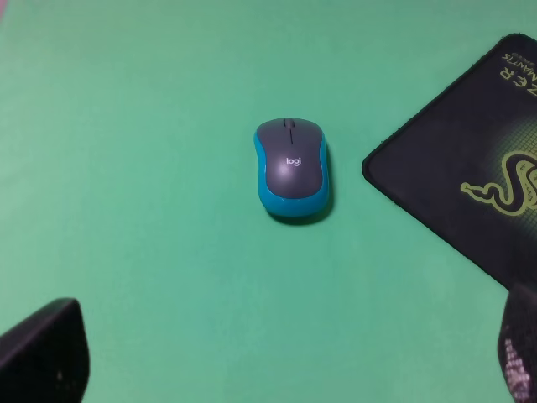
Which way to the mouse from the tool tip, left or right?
The answer is right.

